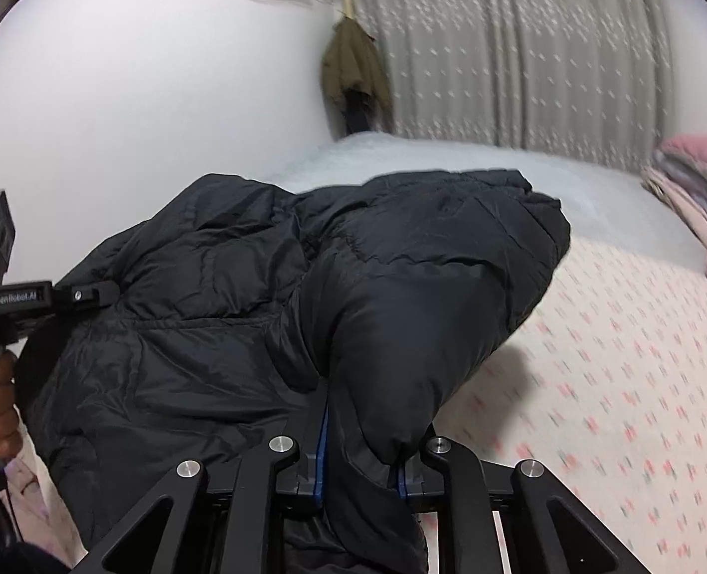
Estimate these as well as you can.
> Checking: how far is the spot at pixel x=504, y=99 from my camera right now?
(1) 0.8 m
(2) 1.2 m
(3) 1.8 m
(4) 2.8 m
(3)
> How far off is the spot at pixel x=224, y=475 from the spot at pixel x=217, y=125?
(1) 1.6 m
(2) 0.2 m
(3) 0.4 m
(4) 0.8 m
(1)
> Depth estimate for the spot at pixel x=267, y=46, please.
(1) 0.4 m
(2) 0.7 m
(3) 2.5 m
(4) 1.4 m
(4)
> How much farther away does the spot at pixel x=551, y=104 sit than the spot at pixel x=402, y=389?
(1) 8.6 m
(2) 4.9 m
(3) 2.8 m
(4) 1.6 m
(4)
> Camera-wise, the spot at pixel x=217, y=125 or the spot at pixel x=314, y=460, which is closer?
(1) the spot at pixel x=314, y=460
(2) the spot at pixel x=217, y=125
(1)
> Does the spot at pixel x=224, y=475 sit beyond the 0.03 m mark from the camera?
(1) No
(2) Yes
(2)
